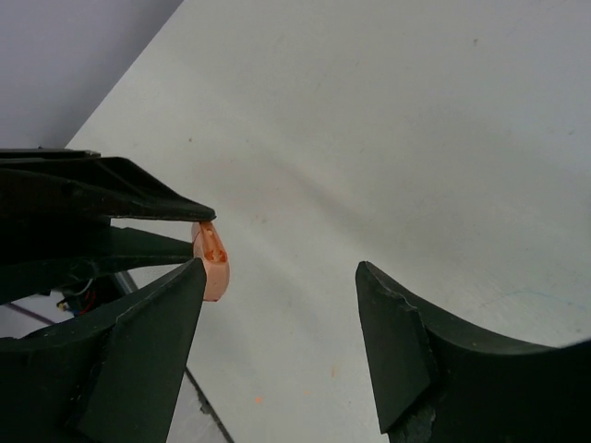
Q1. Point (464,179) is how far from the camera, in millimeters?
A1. approx. 385 millimeters

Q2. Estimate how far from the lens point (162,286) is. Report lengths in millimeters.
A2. approx. 107 millimeters

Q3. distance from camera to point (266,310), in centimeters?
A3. approx. 43.7 centimeters

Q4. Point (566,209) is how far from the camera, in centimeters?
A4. approx. 34.1 centimeters

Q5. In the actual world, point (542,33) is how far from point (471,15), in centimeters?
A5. approx. 8.2 centimeters

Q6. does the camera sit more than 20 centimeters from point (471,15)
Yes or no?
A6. yes

